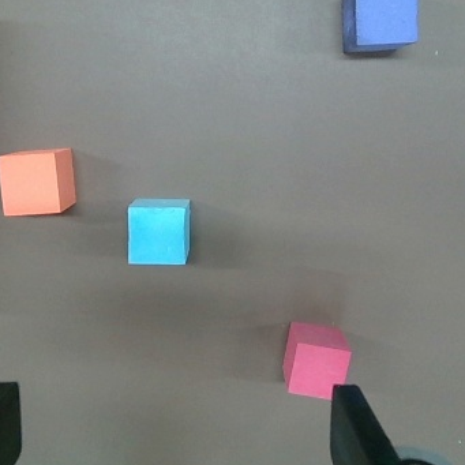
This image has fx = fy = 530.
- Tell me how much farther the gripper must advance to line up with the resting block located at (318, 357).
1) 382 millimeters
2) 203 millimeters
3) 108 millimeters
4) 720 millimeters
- 1)
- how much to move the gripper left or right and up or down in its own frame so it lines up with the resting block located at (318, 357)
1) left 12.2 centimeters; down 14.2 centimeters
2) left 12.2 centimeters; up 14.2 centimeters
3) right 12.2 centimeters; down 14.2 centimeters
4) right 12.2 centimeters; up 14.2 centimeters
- 3)
